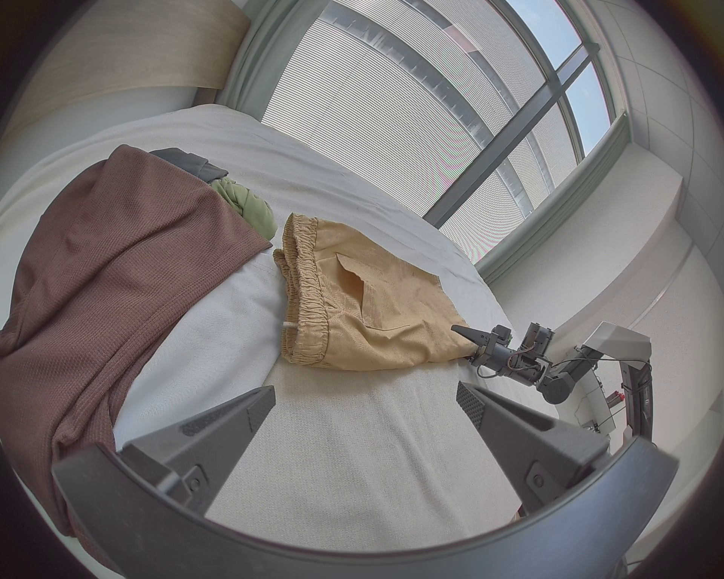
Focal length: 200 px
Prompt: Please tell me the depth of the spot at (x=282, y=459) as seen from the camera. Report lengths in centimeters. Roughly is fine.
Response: ~12 cm

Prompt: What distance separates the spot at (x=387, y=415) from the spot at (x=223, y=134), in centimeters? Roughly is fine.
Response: ~79 cm

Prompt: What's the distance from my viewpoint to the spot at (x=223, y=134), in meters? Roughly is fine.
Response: ~0.40 m

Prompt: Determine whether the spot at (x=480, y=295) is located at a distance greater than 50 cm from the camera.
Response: yes

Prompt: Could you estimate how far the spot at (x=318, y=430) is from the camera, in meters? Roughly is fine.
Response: ~0.16 m

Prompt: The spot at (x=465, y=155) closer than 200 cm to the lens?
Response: yes

